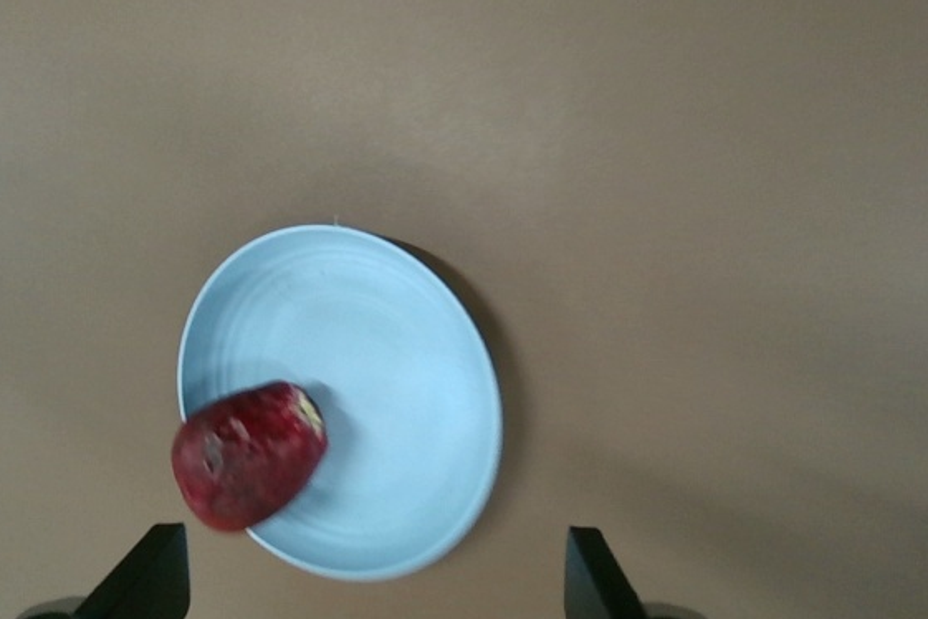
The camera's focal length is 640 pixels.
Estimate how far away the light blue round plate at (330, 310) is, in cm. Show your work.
Actual span ≈ 19.8 cm
Edge pixels: (253, 242), (437, 558)
Span in the image = √((437 − 253)² + (558 − 242)²) = 366 px
Distance from the camera = focal length × actual span ÷ span in the image = 640 × 19.8 ÷ 366 = 34.6 cm
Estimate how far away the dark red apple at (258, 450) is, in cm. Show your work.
Actual span ≈ 8.2 cm
Edge pixels: (180, 490), (321, 420)
Span in the image = √((321 − 180)² + (490 − 420)²) = 157 px
Distance from the camera = focal length × actual span ÷ span in the image = 640 × 8.2 ÷ 157 = 33.4 cm
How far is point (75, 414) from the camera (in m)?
0.455
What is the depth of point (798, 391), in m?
0.293
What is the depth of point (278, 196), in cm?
37.3
